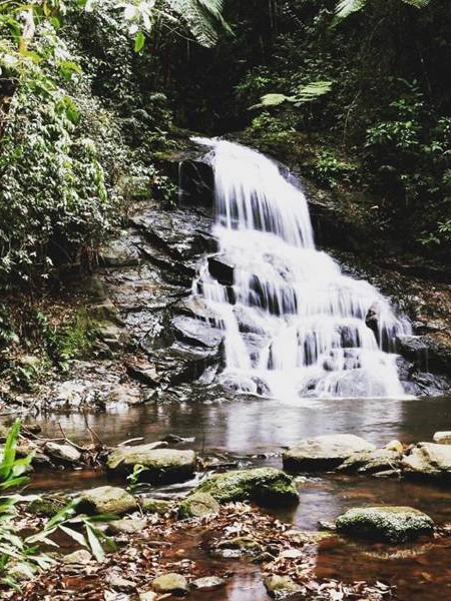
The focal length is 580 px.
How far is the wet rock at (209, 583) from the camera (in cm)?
306.4
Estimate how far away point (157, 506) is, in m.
4.238
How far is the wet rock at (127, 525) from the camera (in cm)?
381.6
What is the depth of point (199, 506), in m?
4.133
